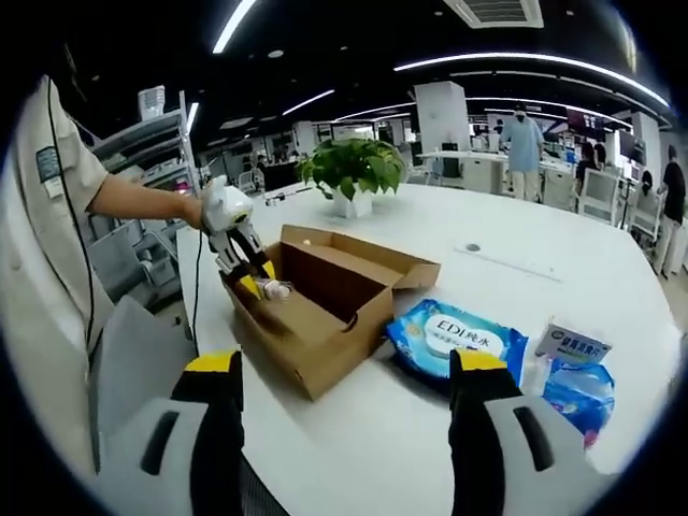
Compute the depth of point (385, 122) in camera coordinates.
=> Around 545.3 cm.
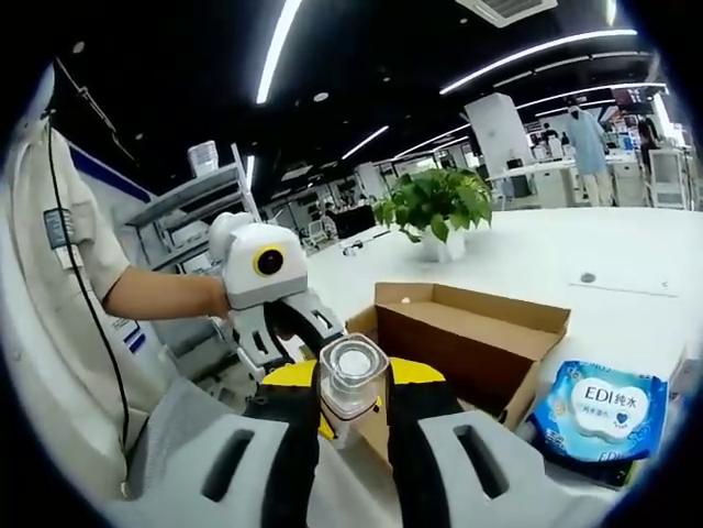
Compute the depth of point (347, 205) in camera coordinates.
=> Around 571.8 cm.
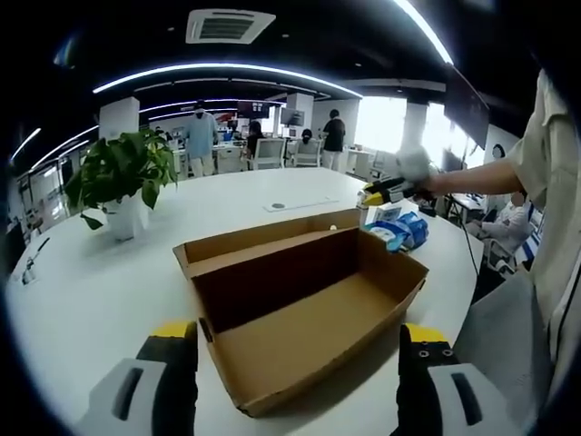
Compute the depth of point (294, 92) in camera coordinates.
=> Around 481.5 cm.
